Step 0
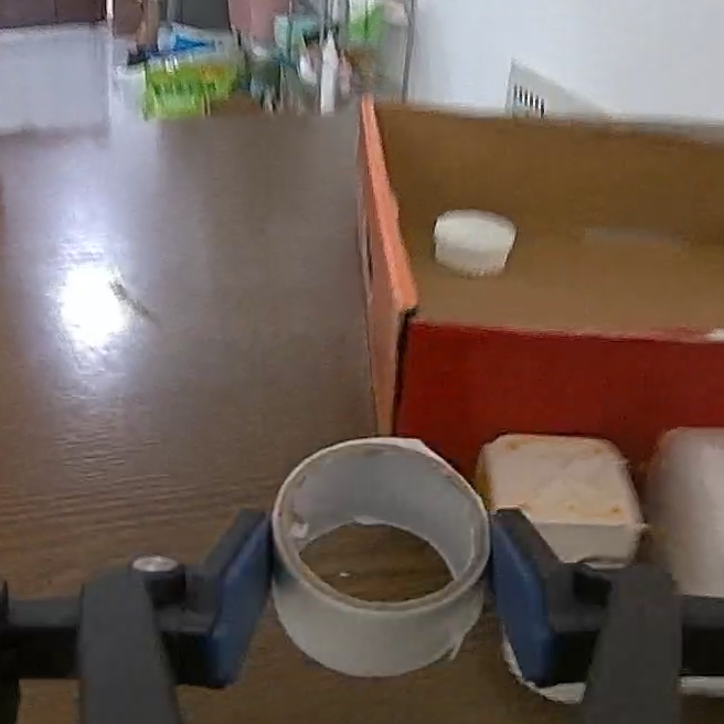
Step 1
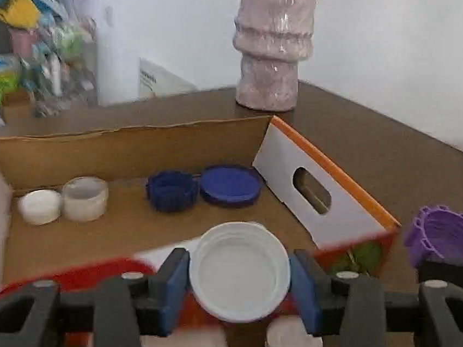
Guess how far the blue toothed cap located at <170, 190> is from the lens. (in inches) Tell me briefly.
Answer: Its depth is about 16.0 inches.
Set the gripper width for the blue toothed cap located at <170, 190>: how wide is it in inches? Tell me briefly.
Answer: 2.1 inches, roughly.
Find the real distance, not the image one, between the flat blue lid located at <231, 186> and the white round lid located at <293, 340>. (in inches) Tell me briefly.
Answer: Roughly 8.0 inches in a straight line.
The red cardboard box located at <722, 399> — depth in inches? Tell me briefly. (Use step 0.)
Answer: Estimated at 10.1 inches.
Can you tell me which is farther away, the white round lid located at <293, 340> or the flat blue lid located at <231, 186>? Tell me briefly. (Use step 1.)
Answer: The flat blue lid sits farther back.
